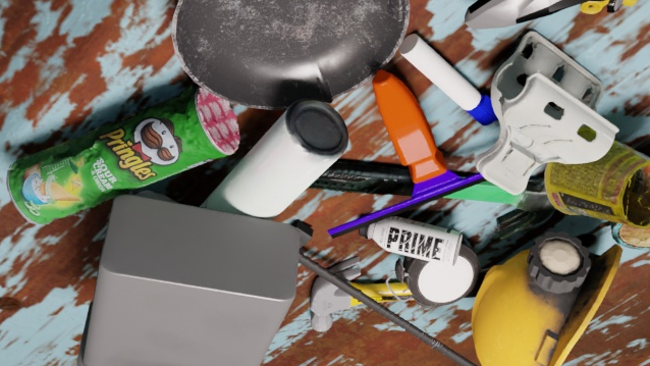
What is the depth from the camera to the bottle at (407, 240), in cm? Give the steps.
Edges: (365, 228), (459, 251)
True span across the line of sight ≈ 11.0 cm
Span in pixels = sqrt((459 - 365)^2 + (251 - 228)^2) = 97 px
Focal length ≈ 930 px
Depth = focal length * true span / span in pixels = 930 * 11.0 / 97 = 105.5 cm
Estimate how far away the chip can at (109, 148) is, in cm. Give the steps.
Edges: (12, 196), (234, 112)
True span across the line of sight ≈ 23.0 cm
Span in pixels = sqrt((234 - 12)^2 + (196 - 112)^2) = 237 px
Depth = focal length * true span / span in pixels = 930 * 23.0 / 237 = 90.3 cm
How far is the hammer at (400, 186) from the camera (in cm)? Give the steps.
Edges: (312, 186), (551, 206)
True span across the line of sight ≈ 26.2 cm
Span in pixels = sqrt((551 - 312)^2 + (206 - 186)^2) = 240 px
Depth = focal length * true span / span in pixels = 930 * 26.2 / 240 = 101.5 cm
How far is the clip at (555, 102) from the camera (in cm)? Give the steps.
Edges: (584, 67), (495, 185)
True span across the line of sight ≈ 14.2 cm
Span in pixels = sqrt((584 - 495)^2 + (185 - 67)^2) = 148 px
Depth = focal length * true span / span in pixels = 930 * 14.2 / 148 = 89.2 cm
